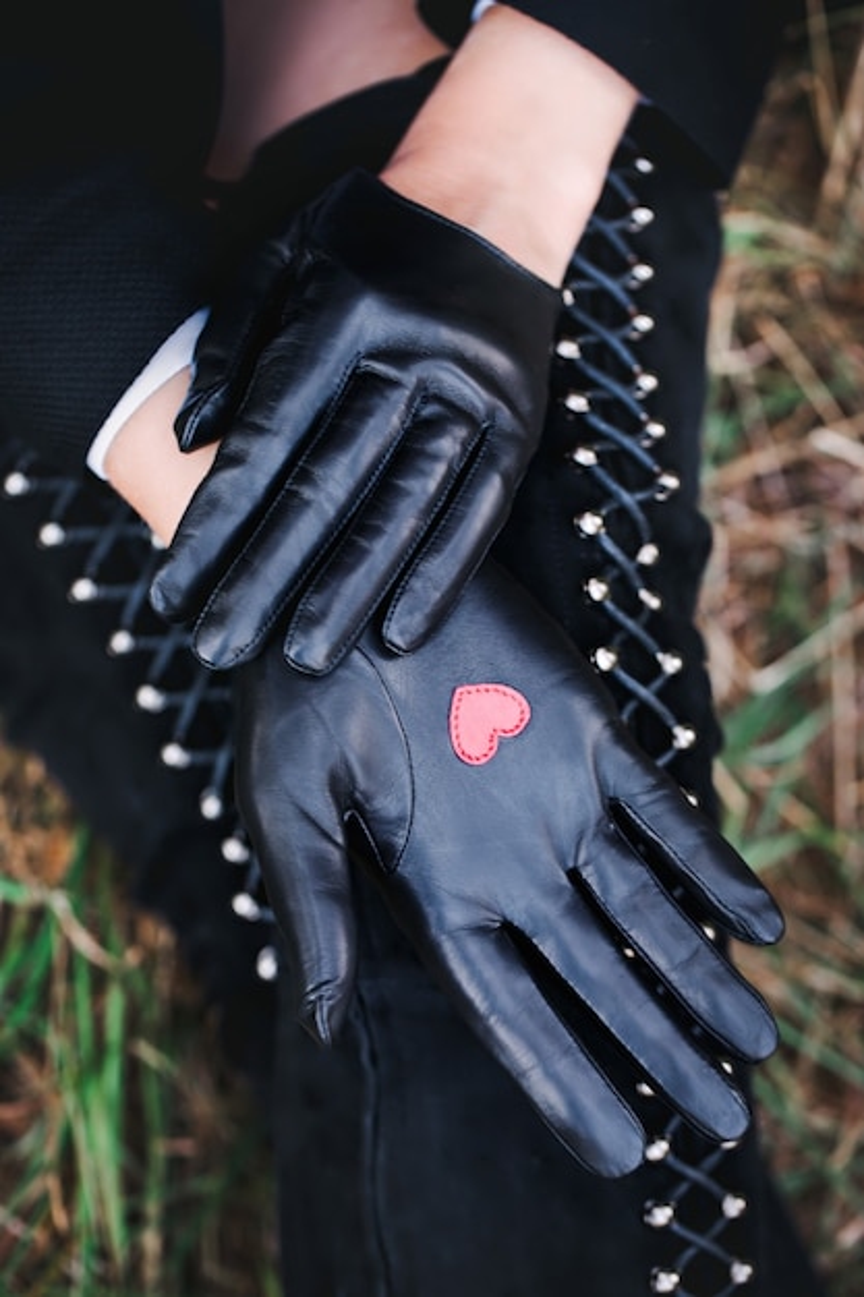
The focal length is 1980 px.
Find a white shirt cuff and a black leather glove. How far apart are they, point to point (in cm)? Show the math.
White shirt cuff: at (148, 386), depth ≈ 56.3 cm
Black leather glove: at (510, 862), depth ≈ 53.3 cm
Difference in the image plane ≈ 16.7 cm
Depth difference = 56.3 − 53.3 = 3.0 cm
Distance = √(difference in the image plane² + depth difference²) = √(16.7² + 3.0²) = 17.0 cm
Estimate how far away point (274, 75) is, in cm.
61.3
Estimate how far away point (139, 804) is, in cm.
66.9
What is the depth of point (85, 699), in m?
0.665
